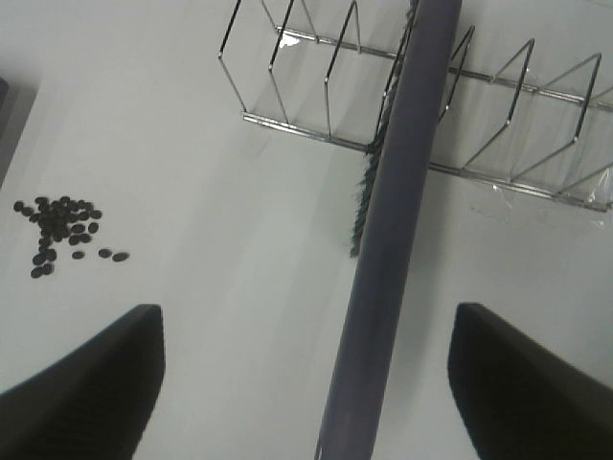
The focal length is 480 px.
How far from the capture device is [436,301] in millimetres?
381

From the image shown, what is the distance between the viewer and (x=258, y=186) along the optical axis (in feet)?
1.32

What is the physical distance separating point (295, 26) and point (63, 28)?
0.21 meters

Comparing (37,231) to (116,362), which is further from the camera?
(37,231)

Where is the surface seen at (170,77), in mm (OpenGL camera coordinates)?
(-119, 118, -418)

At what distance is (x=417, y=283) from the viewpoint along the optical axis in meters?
0.38

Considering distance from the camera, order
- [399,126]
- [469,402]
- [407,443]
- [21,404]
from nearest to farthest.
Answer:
[21,404]
[469,402]
[399,126]
[407,443]

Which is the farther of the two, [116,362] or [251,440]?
[251,440]

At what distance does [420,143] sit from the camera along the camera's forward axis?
0.924ft

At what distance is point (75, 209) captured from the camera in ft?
1.36

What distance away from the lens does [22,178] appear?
1.383ft

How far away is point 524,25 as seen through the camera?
0.40 m

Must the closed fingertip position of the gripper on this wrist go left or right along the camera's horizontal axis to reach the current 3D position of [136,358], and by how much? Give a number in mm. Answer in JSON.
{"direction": "left", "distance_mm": 36}

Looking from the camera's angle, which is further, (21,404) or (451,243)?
(451,243)

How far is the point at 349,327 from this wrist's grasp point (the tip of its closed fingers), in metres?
0.14

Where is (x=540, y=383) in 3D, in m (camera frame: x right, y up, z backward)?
(0.040, -0.029, -0.082)

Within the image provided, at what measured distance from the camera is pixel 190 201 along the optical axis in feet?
1.33

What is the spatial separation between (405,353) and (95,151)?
0.31 metres

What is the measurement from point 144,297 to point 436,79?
0.935ft

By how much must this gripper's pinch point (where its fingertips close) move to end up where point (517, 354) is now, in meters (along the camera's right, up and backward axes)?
(0.040, 0.005, 0.029)

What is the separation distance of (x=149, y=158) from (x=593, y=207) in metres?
0.36

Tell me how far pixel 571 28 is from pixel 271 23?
0.25m

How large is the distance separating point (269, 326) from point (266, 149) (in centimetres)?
14.7

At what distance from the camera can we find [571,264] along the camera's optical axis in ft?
1.23

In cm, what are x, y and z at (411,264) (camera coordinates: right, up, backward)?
(8.4, -4.1, -38.5)

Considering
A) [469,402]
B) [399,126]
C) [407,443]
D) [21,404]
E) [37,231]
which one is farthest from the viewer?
[37,231]

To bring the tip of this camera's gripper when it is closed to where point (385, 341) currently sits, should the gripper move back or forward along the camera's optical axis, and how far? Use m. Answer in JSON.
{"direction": "forward", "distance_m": 0.137}
